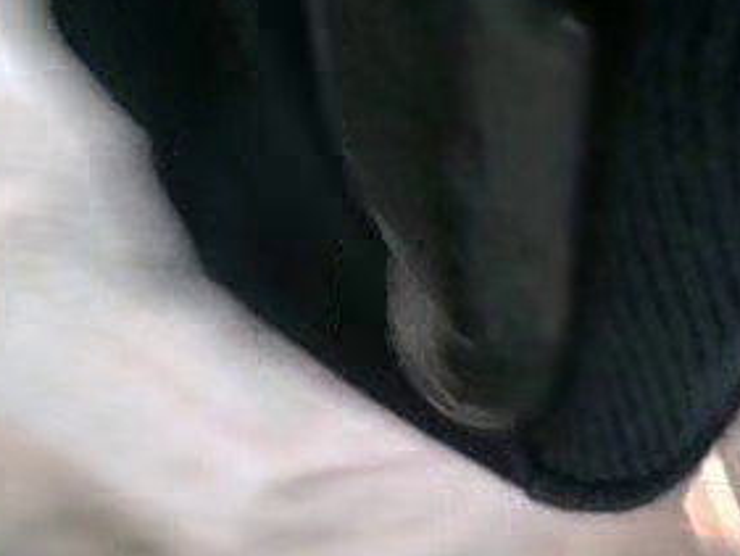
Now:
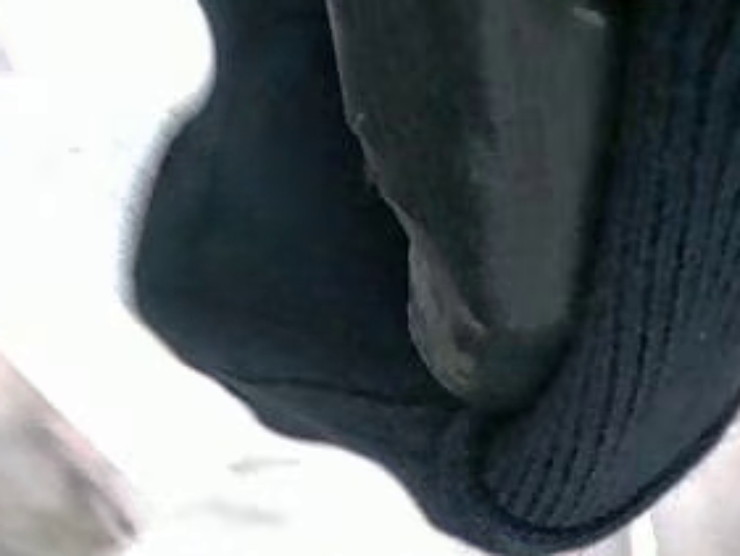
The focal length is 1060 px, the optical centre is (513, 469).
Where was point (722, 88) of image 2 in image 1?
on the gripper
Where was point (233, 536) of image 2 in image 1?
out of view
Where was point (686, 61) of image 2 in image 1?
on the gripper
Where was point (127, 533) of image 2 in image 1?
out of view
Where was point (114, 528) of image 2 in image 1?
out of view
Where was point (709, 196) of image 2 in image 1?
on the gripper
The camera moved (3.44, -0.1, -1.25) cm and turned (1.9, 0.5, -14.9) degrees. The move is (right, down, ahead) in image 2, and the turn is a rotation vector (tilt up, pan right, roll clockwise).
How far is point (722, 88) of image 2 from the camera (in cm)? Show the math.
Same point in image 1: it moves with the camera, so can't triangulate
Depth ≈ 6.2 cm
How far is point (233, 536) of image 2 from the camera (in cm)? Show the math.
Same point in image 1: out of view, so can't triangulate
Depth ≈ 104.7 cm
